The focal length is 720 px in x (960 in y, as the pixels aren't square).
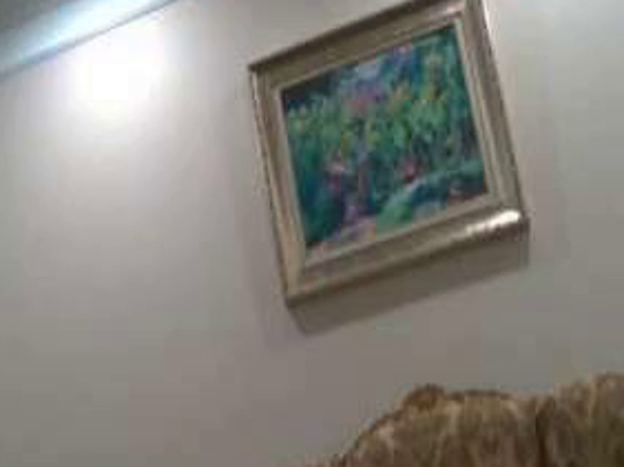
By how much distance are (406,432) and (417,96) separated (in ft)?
2.92

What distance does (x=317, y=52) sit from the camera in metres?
2.61

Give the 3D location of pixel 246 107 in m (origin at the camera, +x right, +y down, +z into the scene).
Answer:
(-0.246, -0.333, 2.644)

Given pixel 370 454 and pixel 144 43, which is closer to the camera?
pixel 370 454

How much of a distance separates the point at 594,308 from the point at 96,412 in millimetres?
1684

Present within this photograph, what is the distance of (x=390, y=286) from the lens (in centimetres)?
248.1

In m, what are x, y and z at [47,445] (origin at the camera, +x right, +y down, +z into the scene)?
(-0.974, 0.580, 2.498)

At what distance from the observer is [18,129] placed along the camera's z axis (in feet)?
8.97

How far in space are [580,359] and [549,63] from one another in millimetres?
734

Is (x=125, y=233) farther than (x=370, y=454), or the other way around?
(x=125, y=233)

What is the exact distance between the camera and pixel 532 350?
2.40 metres

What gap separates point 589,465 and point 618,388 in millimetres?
181

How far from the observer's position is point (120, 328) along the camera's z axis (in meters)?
2.55

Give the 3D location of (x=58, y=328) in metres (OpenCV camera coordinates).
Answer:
(-0.946, 0.260, 2.572)

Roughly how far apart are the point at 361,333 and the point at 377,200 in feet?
1.13

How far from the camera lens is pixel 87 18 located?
2.77 meters

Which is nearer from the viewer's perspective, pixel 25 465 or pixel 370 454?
pixel 370 454

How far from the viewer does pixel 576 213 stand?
2463 millimetres

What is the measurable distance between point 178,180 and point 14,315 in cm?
73.7

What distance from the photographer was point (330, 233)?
2529 millimetres

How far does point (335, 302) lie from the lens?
2.49 metres
